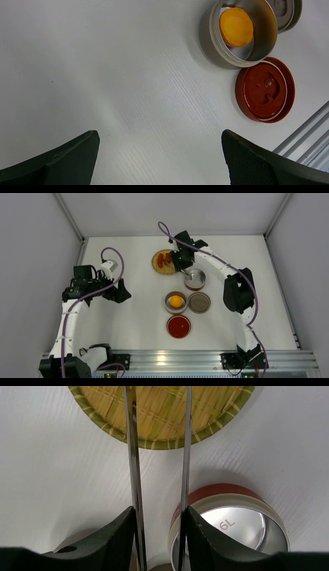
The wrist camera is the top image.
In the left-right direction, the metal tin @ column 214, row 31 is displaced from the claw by eight centimetres right.
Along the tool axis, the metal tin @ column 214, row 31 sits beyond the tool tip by twenty centimetres.
